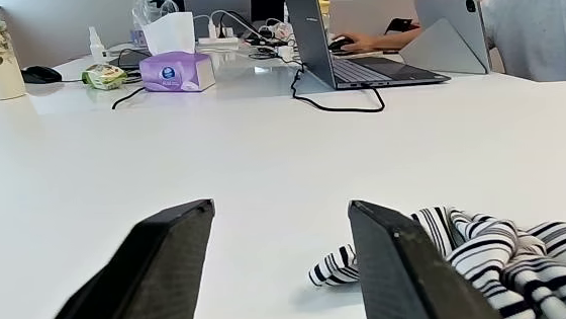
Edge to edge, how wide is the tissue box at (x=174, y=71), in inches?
~2.9 in
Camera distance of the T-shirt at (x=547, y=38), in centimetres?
~73.7 cm
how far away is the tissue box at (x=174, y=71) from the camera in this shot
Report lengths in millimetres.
~587 mm
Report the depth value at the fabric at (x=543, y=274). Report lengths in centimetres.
~13.3 cm
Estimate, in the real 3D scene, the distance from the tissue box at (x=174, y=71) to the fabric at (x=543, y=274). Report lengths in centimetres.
~62.4 cm
